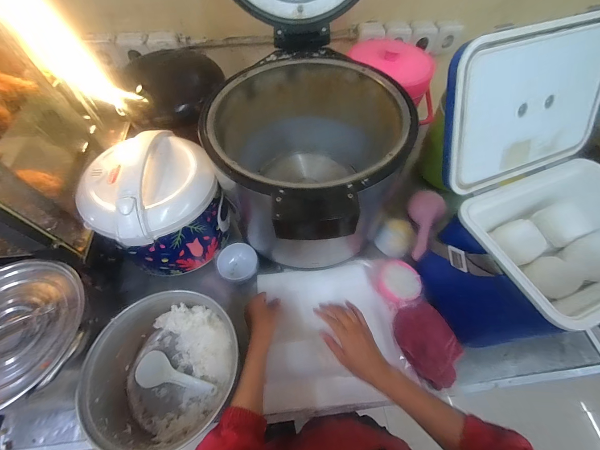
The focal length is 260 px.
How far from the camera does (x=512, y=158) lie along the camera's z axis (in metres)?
0.442

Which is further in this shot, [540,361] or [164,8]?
[164,8]

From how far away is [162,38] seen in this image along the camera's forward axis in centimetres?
73.0

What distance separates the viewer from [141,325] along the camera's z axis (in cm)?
52.2

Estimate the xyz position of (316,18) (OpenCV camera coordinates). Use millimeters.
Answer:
(34, -422, 540)

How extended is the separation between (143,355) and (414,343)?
0.544 meters

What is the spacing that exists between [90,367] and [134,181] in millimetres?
307

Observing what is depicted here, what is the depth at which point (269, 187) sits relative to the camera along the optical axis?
384mm

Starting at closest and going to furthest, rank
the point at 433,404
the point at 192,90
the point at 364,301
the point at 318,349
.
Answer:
1. the point at 433,404
2. the point at 318,349
3. the point at 364,301
4. the point at 192,90

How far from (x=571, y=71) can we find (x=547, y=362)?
57.2 centimetres

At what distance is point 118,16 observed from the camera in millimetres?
711

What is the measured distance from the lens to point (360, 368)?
1.441 ft

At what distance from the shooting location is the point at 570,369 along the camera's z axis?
545 mm

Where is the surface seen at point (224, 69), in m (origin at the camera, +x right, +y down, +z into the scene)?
(-0.230, -0.474, 0.805)

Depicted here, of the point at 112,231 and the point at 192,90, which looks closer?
the point at 112,231

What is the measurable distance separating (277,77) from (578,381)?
0.852m

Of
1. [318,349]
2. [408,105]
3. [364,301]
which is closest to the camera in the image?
[408,105]

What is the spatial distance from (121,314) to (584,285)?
839mm

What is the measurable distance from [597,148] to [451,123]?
0.981 meters

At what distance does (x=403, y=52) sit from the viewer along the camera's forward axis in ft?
2.107

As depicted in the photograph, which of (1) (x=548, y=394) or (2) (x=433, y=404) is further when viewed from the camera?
(1) (x=548, y=394)

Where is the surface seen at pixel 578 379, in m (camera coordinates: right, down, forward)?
(0.535, 0.296, 0.507)

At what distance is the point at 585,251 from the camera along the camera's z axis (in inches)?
19.74
